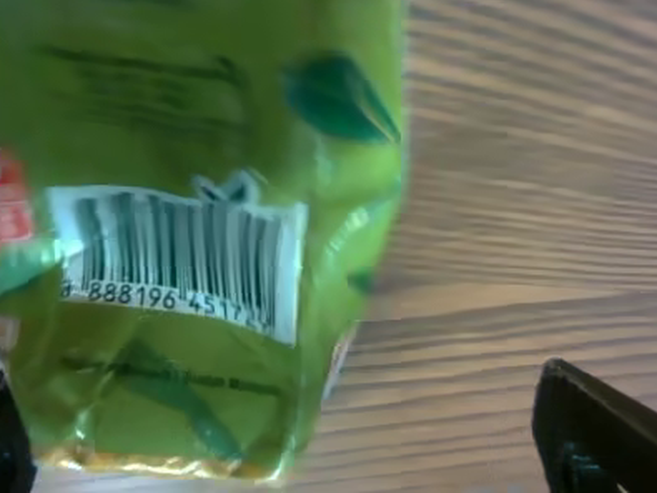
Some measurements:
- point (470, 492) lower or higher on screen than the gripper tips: lower
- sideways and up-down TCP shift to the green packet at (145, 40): left 1 inch / up 2 inches
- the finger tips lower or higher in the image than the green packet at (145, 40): lower
